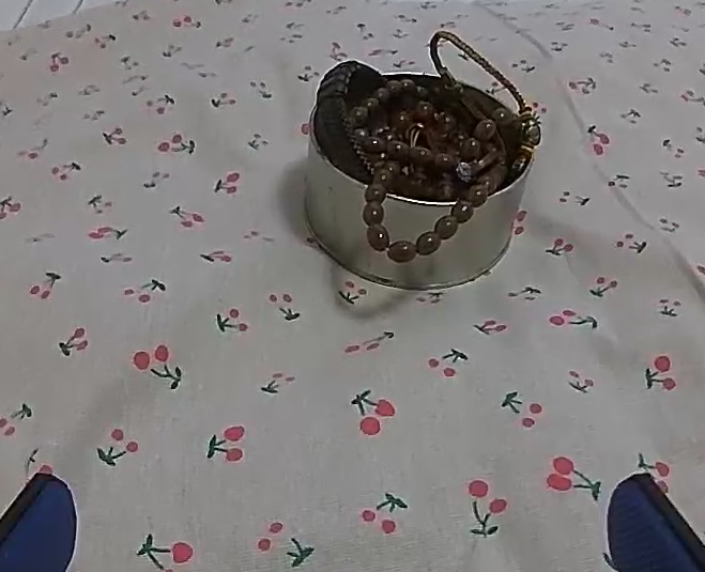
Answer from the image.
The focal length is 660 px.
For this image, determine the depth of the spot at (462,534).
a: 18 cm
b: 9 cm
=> a
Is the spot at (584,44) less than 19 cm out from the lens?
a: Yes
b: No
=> b
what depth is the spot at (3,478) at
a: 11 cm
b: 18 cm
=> b
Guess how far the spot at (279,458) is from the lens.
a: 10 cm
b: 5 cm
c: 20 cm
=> c
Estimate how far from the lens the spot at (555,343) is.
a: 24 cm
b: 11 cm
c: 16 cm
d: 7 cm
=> a
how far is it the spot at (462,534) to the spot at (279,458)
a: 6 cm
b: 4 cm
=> a
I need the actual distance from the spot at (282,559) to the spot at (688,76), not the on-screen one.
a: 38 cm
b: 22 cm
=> a
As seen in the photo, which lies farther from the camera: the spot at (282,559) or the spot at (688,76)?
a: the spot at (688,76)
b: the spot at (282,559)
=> a
